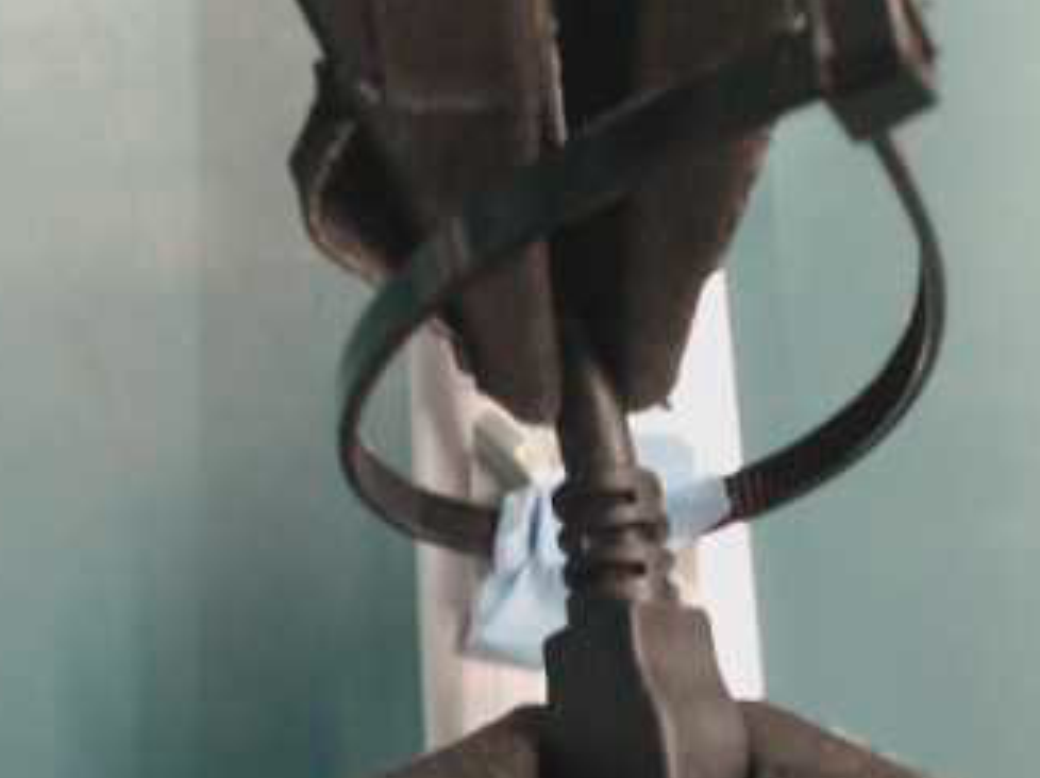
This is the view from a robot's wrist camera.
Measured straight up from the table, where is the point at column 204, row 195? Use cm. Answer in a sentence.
The point at column 204, row 195 is 0.0 cm above the table.
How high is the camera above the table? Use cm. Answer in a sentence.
The camera is 19.5 cm above the table.
